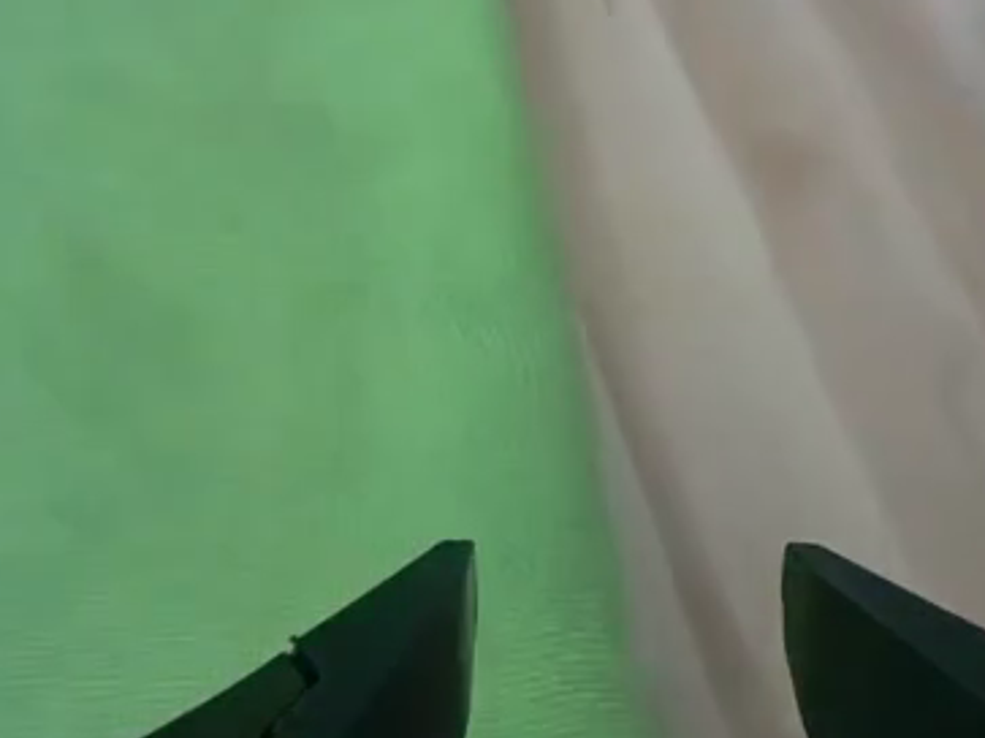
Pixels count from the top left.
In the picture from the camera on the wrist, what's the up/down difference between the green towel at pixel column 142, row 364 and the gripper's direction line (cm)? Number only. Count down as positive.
-1.1
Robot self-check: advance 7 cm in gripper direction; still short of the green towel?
no
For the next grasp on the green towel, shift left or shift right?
left
